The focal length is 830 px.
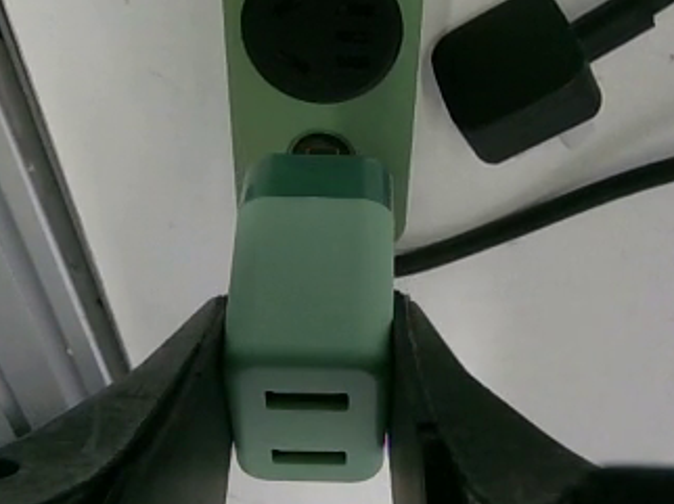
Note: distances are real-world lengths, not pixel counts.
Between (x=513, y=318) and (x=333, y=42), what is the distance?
13.7 cm

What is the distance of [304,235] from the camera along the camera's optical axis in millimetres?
135

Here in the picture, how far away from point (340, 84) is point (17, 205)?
12.4 cm

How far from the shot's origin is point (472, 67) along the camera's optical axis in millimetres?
202

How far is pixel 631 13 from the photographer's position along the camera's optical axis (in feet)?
0.63

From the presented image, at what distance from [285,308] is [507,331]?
7.06 inches

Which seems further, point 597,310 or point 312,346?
point 597,310

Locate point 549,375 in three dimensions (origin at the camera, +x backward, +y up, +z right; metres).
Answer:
(-0.305, -0.045, 0.078)

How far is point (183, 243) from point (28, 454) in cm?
19.2

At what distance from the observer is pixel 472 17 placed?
215 mm

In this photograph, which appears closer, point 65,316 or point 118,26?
point 118,26

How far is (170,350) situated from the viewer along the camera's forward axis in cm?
11.3

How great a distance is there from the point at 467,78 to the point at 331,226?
83 millimetres

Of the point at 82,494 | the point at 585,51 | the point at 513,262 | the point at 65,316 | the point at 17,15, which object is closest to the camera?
the point at 82,494

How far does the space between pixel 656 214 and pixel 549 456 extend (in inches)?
7.70

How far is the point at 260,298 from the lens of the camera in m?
0.13

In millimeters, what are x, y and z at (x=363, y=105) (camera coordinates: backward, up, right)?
(-199, 36, 6)

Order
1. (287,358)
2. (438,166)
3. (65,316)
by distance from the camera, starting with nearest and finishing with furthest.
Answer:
1. (287,358)
2. (438,166)
3. (65,316)

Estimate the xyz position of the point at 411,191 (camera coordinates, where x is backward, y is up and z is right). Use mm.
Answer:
(-252, 19, 23)

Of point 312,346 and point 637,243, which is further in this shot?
point 637,243

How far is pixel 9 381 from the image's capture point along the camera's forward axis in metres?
0.32

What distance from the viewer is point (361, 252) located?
0.13 metres

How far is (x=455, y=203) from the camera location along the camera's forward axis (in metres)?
0.26
